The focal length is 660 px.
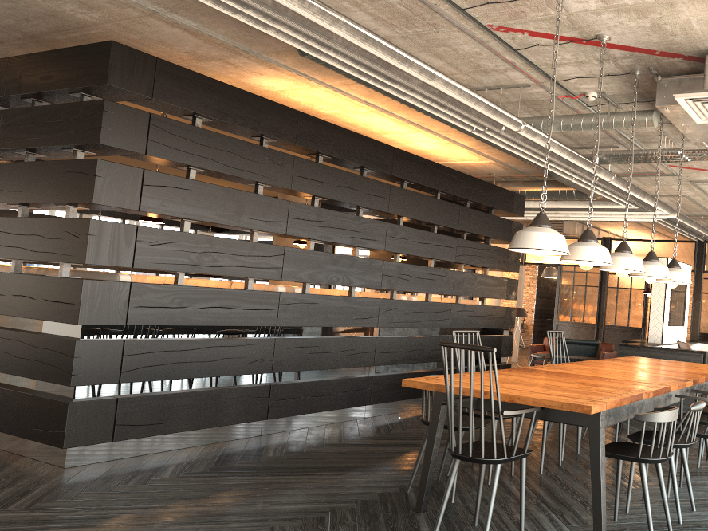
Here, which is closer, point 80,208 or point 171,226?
point 80,208

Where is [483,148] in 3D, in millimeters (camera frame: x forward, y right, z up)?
(8033, 1510, 1422)

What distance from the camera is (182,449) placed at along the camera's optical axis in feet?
18.2

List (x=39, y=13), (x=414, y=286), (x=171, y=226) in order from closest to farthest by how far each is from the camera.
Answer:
(x=39, y=13) → (x=414, y=286) → (x=171, y=226)

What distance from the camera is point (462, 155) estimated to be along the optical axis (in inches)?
339

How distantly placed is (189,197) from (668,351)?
18.7ft

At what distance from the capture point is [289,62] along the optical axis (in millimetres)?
6004

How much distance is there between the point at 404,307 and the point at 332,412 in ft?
4.31

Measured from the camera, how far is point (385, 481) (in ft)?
15.1

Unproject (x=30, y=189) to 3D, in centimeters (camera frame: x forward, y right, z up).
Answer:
(550, -207, 51)

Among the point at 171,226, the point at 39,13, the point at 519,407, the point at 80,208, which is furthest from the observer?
the point at 171,226

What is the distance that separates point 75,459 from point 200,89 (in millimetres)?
2635

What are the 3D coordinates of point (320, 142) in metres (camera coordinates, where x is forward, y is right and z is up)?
(6.30, -0.27, 1.09)

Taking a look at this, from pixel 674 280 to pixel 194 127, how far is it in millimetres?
4016

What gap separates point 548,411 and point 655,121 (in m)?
3.02

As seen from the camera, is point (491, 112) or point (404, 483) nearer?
point (404, 483)

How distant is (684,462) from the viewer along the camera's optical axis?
12.6 ft

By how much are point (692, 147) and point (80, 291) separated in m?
5.54

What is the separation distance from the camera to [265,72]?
6.42 m

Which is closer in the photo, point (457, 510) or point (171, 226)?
point (457, 510)

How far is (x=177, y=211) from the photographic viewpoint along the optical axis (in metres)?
5.40

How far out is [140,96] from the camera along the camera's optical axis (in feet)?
17.1

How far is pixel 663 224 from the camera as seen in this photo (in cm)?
981
